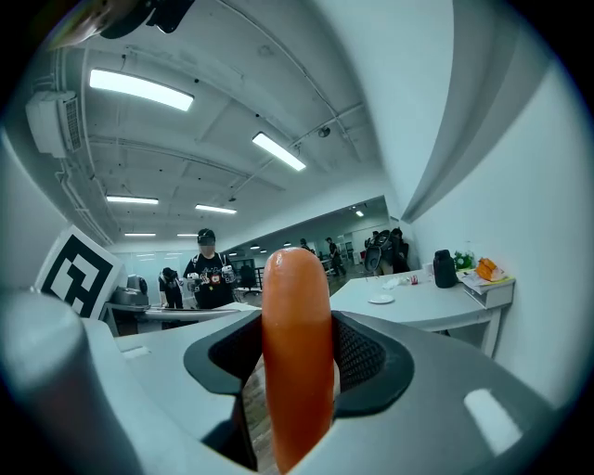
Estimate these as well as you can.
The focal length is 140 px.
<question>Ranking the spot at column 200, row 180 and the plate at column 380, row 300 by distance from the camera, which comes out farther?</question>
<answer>spot at column 200, row 180</answer>
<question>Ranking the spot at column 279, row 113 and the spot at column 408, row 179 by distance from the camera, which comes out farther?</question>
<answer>spot at column 279, row 113</answer>
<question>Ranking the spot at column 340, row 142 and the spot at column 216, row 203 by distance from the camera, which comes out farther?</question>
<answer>spot at column 216, row 203</answer>
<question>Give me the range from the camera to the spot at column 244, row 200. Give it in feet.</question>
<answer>15.8</answer>
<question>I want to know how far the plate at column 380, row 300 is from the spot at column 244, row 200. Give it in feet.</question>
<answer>16.6</answer>
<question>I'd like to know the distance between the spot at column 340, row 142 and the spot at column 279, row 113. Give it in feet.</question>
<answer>4.6</answer>
